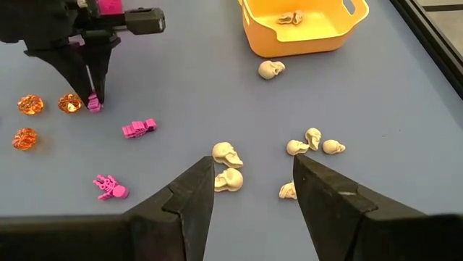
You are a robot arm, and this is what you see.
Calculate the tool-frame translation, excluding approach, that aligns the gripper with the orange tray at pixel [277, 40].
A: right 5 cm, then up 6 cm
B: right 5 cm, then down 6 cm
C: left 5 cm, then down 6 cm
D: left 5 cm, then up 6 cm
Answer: A: right 5 cm, then up 6 cm
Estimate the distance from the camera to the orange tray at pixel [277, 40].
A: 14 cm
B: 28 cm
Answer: B: 28 cm
